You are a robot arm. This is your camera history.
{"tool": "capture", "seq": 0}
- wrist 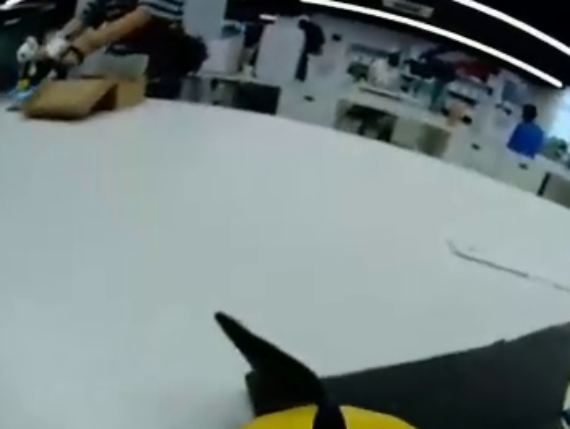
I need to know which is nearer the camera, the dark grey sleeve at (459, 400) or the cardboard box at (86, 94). the dark grey sleeve
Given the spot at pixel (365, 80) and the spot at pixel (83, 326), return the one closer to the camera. the spot at pixel (83, 326)
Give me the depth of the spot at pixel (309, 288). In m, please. 0.304 meters
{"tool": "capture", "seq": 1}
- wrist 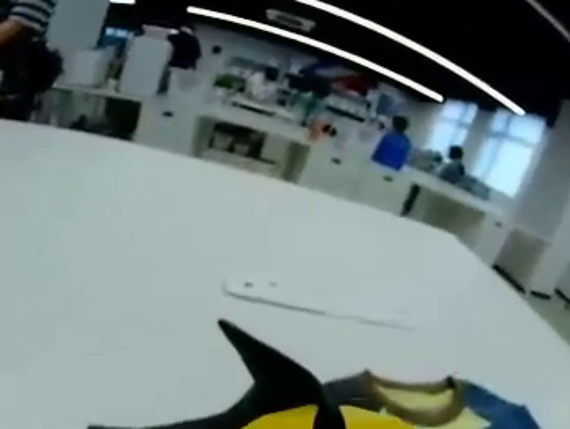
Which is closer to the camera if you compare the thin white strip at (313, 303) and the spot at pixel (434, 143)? the thin white strip at (313, 303)
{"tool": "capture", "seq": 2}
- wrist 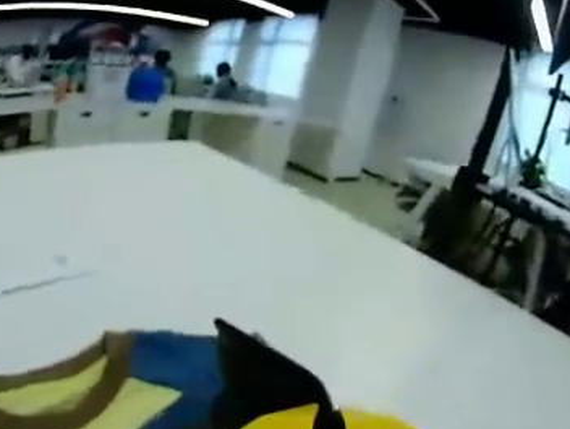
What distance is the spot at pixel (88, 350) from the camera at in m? 0.212 meters
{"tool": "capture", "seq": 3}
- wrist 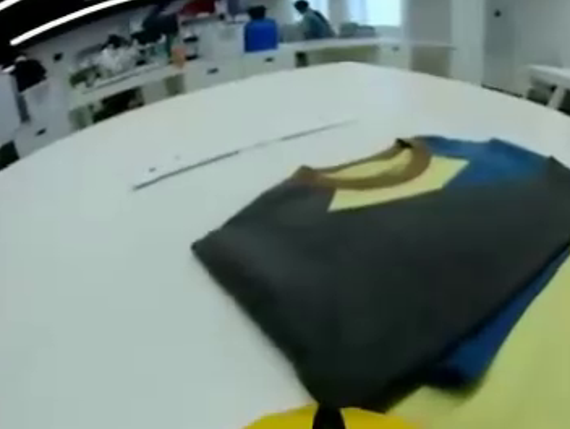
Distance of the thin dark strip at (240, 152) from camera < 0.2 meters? nope
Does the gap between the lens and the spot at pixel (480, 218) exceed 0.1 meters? yep
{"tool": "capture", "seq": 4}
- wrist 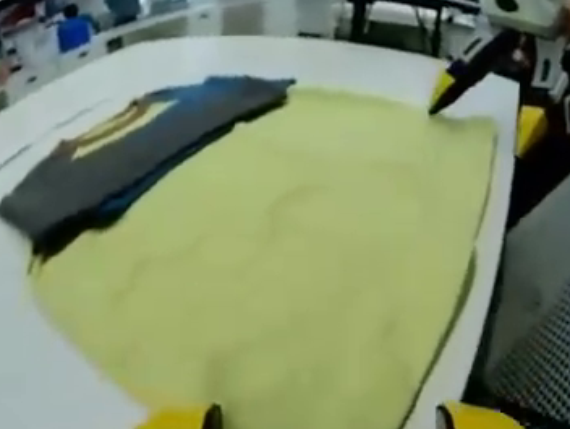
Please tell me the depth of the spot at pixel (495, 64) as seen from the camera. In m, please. 0.273 meters
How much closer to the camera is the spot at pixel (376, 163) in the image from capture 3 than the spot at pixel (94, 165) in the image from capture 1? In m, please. 0.348 meters
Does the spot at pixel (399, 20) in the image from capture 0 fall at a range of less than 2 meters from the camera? nope
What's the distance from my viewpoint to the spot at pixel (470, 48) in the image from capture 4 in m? 0.281 meters
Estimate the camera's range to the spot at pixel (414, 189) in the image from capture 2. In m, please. 2.207 meters
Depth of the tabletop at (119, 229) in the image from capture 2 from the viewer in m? 0.402 meters
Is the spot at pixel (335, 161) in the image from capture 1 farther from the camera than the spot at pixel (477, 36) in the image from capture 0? nope
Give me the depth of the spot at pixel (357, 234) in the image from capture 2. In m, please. 0.545 meters
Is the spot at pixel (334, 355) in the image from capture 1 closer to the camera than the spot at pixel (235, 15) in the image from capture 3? yep
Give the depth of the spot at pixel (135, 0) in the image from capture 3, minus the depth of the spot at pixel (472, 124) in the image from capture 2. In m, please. 0.973 meters
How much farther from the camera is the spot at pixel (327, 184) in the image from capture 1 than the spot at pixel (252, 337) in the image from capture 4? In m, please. 2.211 meters
